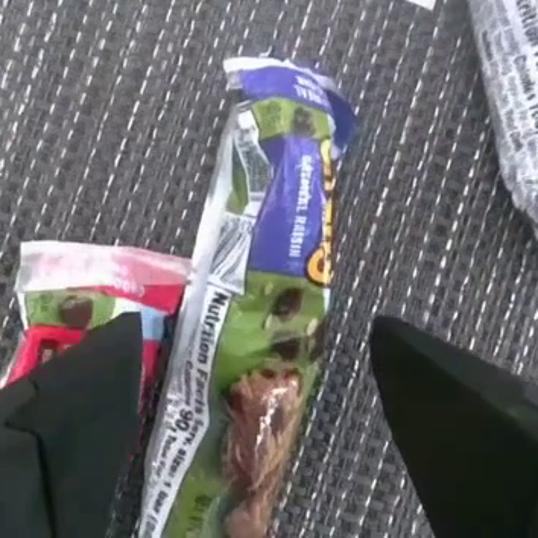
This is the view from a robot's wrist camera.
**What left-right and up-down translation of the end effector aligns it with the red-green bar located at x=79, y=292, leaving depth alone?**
Left by 4.0 cm, up by 1.2 cm

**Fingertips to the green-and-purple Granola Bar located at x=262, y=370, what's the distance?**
0.8 cm

